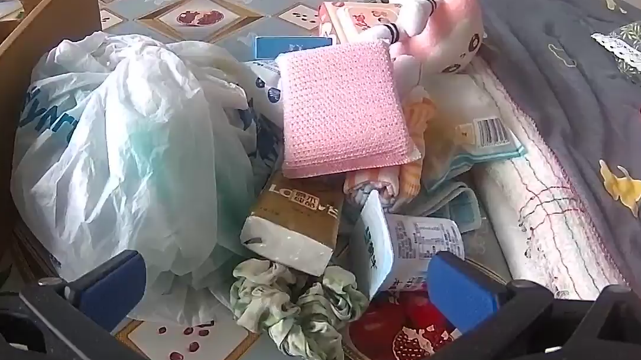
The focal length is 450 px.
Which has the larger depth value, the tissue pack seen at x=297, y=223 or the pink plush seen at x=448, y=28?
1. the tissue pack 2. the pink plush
2.
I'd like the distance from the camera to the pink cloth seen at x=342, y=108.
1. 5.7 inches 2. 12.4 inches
2.
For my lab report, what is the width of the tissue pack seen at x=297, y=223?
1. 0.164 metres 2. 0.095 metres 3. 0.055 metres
3.
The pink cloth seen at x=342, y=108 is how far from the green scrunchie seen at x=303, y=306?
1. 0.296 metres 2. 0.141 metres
2.
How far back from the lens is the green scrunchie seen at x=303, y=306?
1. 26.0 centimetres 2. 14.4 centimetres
1.
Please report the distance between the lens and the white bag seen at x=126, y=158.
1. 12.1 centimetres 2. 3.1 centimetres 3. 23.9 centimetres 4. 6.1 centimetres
3.
